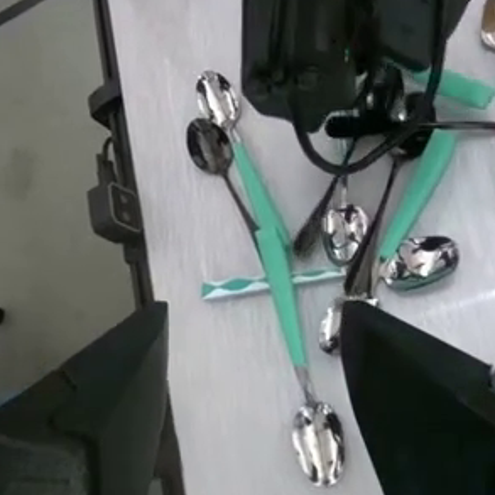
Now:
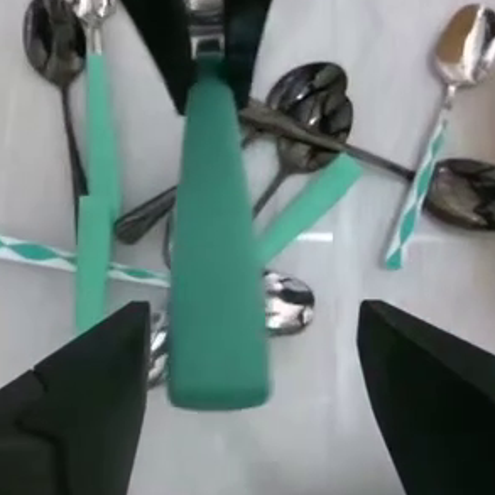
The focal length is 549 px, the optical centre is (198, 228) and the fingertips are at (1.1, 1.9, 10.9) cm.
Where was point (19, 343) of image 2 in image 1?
[246, 352]
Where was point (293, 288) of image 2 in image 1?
[431, 239]
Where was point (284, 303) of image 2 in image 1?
[428, 252]
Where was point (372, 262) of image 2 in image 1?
out of view
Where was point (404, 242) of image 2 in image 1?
out of view
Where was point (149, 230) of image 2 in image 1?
[311, 241]
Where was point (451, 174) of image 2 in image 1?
out of view
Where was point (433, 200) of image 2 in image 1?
out of view
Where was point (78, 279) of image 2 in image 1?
[273, 292]
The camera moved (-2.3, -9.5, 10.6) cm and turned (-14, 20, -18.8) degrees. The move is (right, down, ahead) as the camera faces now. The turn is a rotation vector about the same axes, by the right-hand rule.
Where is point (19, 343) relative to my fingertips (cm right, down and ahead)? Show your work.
Same point in image 1: (246, 352)
Lens distortion: small
With the camera's turn undone = (246, 352) rotated by (14, -20, 18.8) degrees = (33, 196)
Shift in y = 196 - 343 = -147 px
Pixels from centre = 196 - 228 = -32 px
Depth = (focal length × move down - pixels from centre × move ahead) / shift = (549 × (-9.5) - (-32) × 10.6) / (-147) = (-5215.5 - (-339.2)) / (-147) = -4876.3 / (-147) = 33.2 cm
Right of the camera = (x - centre x) × depth / focal length = (19 - 198) × 33.2 / 549 = -10.8 cm
Down from the camera = (y - centre y) × depth / focal length = (343 - 228) × 33.2 / 549 = 7.0 cm
Offset = (right, down, depth) - fingertips = (-10.8, 7.0, 33.2) - (1.1, 1.9, 10.9) = (-11.9, 5.1, 22.3) cm
If I closed now, would that point be between the fingertips? no
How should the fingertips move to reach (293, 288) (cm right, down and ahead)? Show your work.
Same point in image 1: (431, 239)
Lens distortion: small
With the camera's turn undone = (431, 239) rotated by (14, -20, 18.8) degrees = (237, 149)
Shift in y = 149 - 288 = -139 px
Pixels from centre = 149 - 228 = -79 px
Depth = (focal length × move down - pixels from centre × move ahead) / shift = (549 × (-9.5) - (-79) × 10.6) / (-139) = (-5215.5 - (-837.4)) / (-139) = -4378.1 / (-139) = 31.5 cm
Right of the camera = (x - centre x) × depth / focal length = (293 - 198) × 31.5 / 549 = 5.5 cm
Down from the camera = (y - centre y) × depth / focal length = (288 - 228) × 31.5 / 549 = 3.4 cm
Offset = (right, down, depth) - fingertips = (5.5, 3.4, 31.5) - (1.1, 1.9, 10.9) = (4.4, 1.5, 20.6) cm
If I closed now, would that point be between the fingertips? no
